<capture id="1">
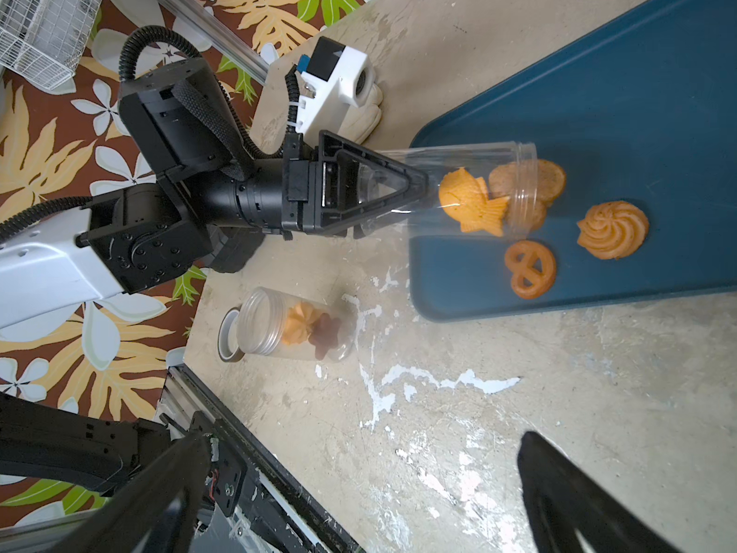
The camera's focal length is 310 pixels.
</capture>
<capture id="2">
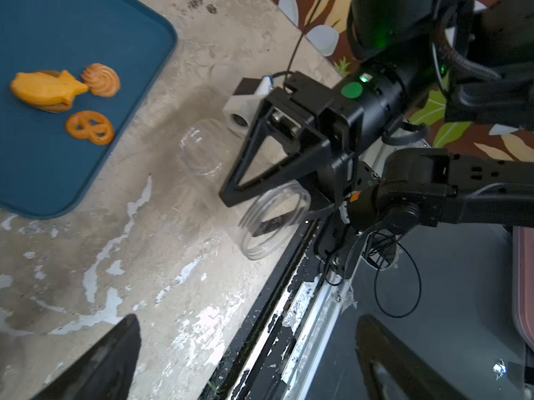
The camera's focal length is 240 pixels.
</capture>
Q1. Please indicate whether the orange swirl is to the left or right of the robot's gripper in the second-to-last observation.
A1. right

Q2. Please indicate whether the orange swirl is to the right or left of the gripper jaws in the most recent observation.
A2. left

